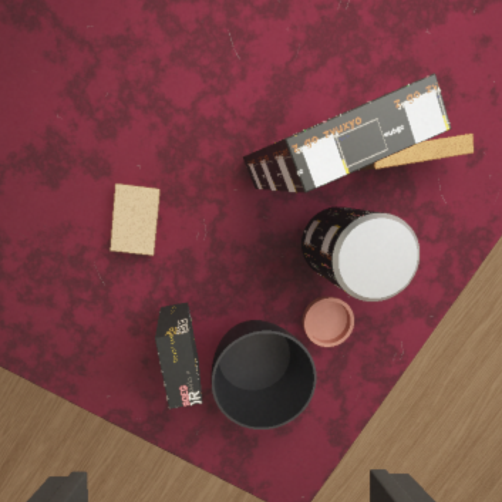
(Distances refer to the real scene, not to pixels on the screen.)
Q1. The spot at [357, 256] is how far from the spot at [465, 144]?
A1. 15.2 centimeters

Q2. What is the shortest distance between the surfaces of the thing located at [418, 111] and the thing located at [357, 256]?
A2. 4.7 centimeters

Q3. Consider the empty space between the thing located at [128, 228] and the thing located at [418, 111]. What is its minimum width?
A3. 8.8 centimeters

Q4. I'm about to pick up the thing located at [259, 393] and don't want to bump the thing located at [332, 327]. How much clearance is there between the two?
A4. 1.6 centimeters

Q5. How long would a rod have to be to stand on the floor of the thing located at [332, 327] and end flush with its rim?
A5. 1.0 centimeters

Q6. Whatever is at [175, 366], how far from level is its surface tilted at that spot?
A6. 0 deg

